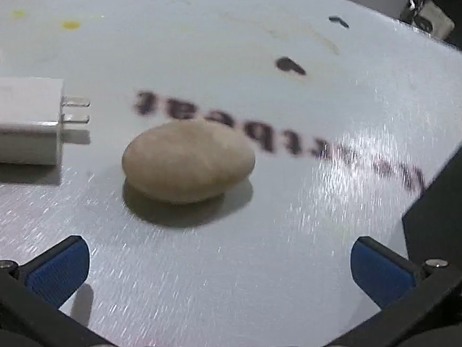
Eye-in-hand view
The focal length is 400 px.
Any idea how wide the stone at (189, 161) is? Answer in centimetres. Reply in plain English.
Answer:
From the image, the width of the stone at (189, 161) is estimated at 4.2 centimetres.
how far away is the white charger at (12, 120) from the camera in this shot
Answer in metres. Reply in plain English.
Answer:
In camera coordinates, the white charger at (12, 120) has a depth of 0.169 metres.
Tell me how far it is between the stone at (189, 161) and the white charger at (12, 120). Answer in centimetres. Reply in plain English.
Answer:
The stone at (189, 161) and the white charger at (12, 120) sit about 8.7 centimetres from each other.
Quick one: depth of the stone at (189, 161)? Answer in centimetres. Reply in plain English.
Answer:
Looking through the camera, the stone at (189, 161) is about 18.3 centimetres away.
